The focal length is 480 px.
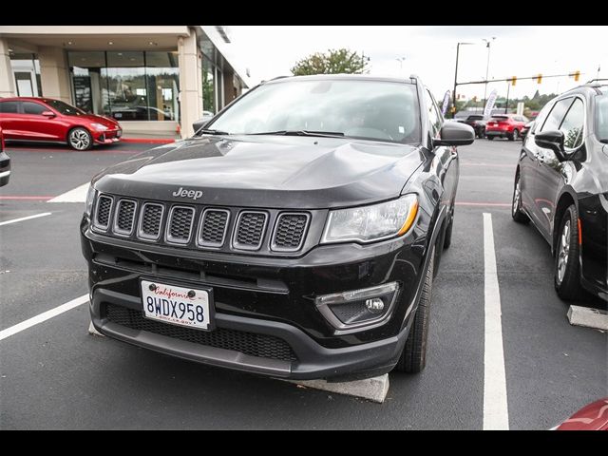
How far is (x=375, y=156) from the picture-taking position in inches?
103

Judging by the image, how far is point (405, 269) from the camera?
2.14 metres

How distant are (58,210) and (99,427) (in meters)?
5.28

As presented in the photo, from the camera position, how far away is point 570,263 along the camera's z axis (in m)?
3.58

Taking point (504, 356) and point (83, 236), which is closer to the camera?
point (83, 236)

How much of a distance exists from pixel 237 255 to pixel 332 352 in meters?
0.59

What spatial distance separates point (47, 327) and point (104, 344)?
1.71ft

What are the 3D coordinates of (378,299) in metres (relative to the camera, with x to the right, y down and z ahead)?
(0.33, 0.32, 2.10)

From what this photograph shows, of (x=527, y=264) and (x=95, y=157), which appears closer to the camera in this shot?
(x=527, y=264)

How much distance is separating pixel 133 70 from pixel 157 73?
0.95 metres

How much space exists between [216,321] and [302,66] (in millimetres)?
52582

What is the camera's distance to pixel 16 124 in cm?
1362

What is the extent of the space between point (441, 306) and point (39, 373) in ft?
9.21

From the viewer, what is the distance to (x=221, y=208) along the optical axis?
210 cm

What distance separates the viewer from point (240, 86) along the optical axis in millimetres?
46281

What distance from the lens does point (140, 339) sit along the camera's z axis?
2326 mm

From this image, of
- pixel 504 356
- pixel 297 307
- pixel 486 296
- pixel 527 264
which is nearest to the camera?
pixel 297 307

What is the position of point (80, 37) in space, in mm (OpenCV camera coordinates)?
(-7530, -6411, 16109)

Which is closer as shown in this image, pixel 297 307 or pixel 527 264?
pixel 297 307

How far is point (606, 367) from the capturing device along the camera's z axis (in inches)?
116

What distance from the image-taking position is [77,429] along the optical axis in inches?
89.5

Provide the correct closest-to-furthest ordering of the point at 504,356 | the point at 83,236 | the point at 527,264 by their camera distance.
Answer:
1. the point at 83,236
2. the point at 504,356
3. the point at 527,264

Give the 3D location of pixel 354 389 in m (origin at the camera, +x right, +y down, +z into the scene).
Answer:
(0.27, 0.87, 2.56)
